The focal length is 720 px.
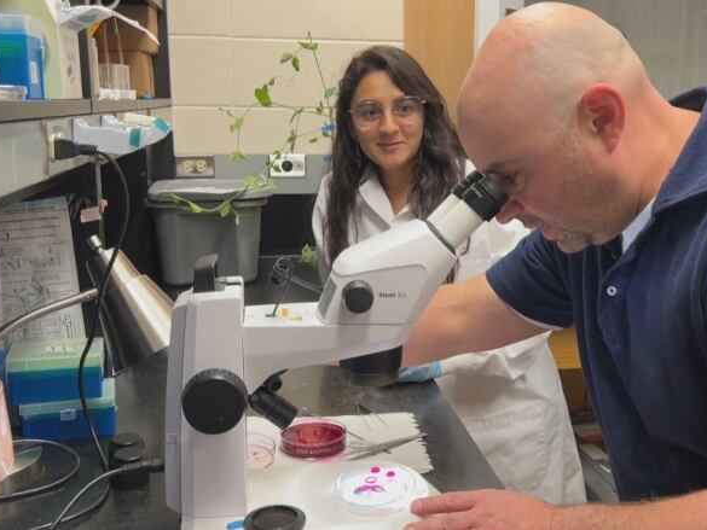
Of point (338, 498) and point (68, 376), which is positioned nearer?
point (338, 498)

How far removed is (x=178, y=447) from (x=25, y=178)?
15.5 inches

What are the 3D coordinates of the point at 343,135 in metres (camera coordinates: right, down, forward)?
(-0.03, -0.37, 2.06)

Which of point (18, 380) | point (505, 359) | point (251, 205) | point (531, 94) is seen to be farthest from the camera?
point (251, 205)

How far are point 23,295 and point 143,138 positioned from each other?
0.43 meters

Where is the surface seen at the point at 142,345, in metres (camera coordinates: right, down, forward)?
(-0.32, 0.12, 1.10)

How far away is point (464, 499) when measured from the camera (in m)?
0.94

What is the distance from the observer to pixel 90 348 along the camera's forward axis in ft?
4.39

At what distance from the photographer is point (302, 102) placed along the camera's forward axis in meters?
2.74

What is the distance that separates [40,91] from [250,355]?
1.53 feet

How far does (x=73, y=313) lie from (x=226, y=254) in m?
1.01

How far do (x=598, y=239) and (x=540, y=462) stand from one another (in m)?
0.91

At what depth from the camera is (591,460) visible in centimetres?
286

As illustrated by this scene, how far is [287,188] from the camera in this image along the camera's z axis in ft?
9.15

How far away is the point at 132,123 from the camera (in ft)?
4.38

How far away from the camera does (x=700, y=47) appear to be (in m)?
2.56

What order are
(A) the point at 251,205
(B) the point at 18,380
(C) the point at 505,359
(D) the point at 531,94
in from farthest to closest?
(A) the point at 251,205
(C) the point at 505,359
(B) the point at 18,380
(D) the point at 531,94

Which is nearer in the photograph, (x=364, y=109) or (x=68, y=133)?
(x=68, y=133)

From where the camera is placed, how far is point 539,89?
93 cm

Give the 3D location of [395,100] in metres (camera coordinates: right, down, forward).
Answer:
(0.11, -0.44, 1.91)

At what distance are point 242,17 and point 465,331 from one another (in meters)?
1.76

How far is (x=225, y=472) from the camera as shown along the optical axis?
3.14 feet
